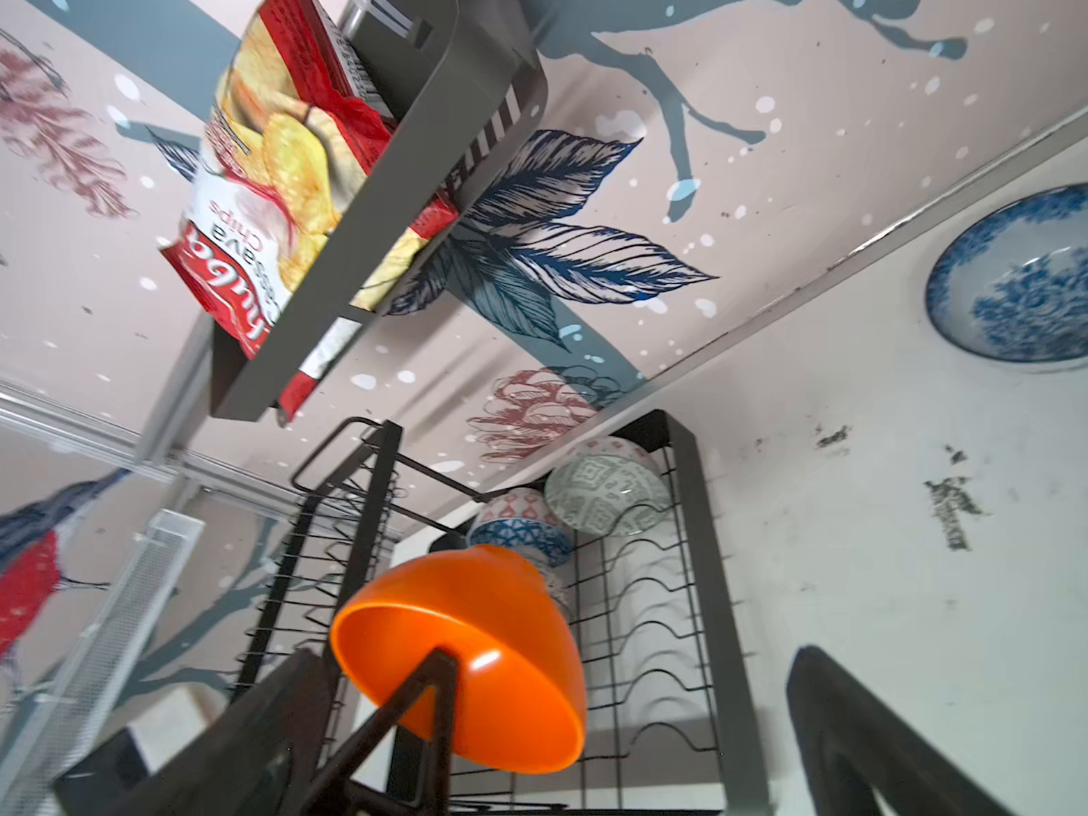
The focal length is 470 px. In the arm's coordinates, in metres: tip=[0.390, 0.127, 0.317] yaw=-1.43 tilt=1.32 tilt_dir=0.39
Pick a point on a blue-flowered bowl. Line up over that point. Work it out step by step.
Blue-flowered bowl: pixel (1070, 281)
Spot straight below the gripper: (956, 805)
Offset right in the image ≈ 0.191 m
Offset up in the image ≈ 0.240 m
Image right, in the arm's axes = (cos(yaw), sin(yaw)) = (cos(-1.43), sin(-1.43)) = (0.140, -0.990)
Image up, in the arm's axes = (-sin(yaw), cos(yaw)) = (0.990, 0.140)
Move = offset right × image right + offset up × image up = 0.191 × (0.140, -0.990) + 0.240 × (0.990, 0.140) = (0.264, -0.155) m
Goal = tip + move = (0.390, 0.127) + (0.264, -0.155) = (0.654, -0.028) m
Length of the move = √(0.264² + (-0.155)²) = 0.306 m
Lined up before moving (within 0.02 m)? 0.306 ≥ 0.02, so no
